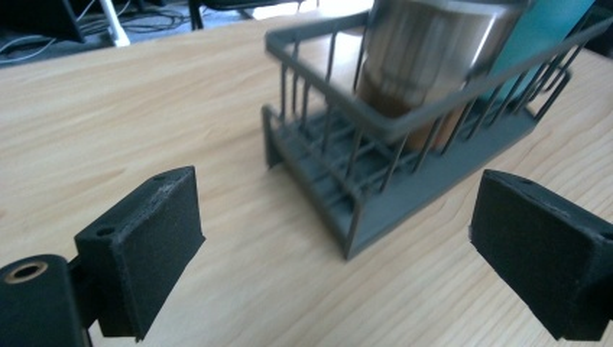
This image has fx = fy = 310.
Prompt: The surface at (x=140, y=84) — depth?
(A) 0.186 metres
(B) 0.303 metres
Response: B

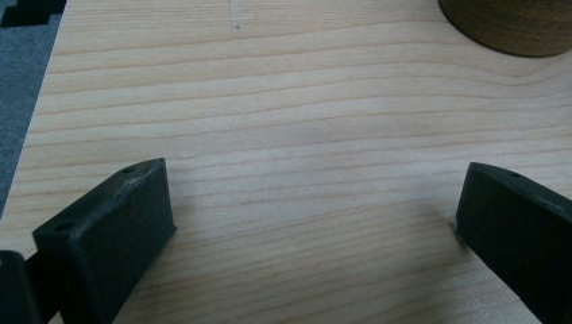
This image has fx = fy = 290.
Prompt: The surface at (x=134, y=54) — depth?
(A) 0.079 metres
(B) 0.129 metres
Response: B

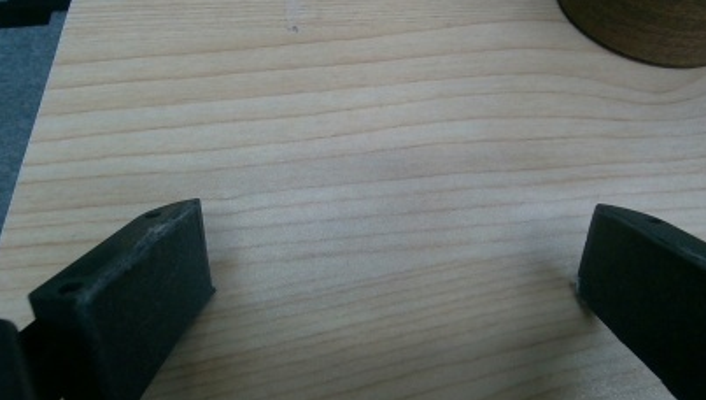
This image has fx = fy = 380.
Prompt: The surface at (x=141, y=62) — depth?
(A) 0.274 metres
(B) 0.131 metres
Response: B

